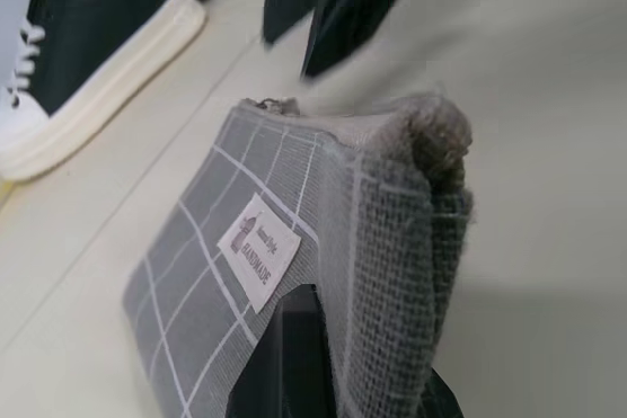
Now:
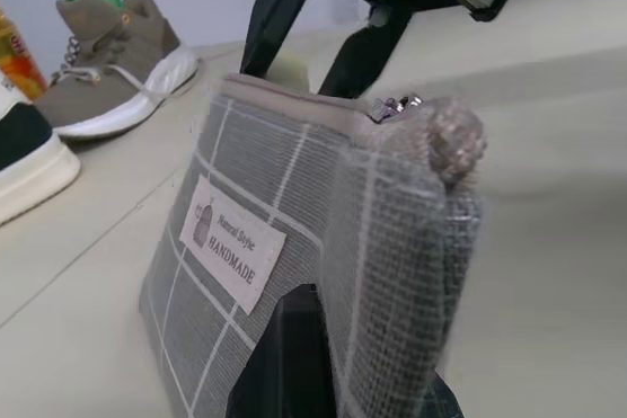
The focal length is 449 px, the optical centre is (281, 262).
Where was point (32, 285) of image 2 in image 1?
[184, 116]
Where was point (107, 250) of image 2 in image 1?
[238, 77]
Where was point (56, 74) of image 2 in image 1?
out of view
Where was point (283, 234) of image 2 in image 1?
moved
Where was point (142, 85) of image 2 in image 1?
out of view
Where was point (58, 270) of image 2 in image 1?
[201, 101]
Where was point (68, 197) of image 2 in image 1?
[200, 45]
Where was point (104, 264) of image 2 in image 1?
[236, 87]
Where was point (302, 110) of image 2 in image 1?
moved
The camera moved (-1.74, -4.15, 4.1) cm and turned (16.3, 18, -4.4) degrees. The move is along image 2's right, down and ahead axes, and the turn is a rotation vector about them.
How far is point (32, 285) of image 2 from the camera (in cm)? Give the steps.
Same point in image 1: (184, 116)
Lens distortion: small
With the camera's turn undone = (184, 116) rotated by (-16.3, -18, 4.4) degrees = (38, 227)
Parallax in y = 227 - 285 = -58 px
Pixels from centre = 227 - 262 = -35 px
Depth = (focal length * move down - pixels from centre * move ahead) / parallax = (449 * (-4.15) - (-35) * 4.1) / (-58) = (-1863.35 - (-143.5)) / (-58) = -1719.85 / (-58) = 29.7 cm
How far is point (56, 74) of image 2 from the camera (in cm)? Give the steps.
Same point in image 1: out of view, so can't triangulate
Depth by eye: about 49.3 cm
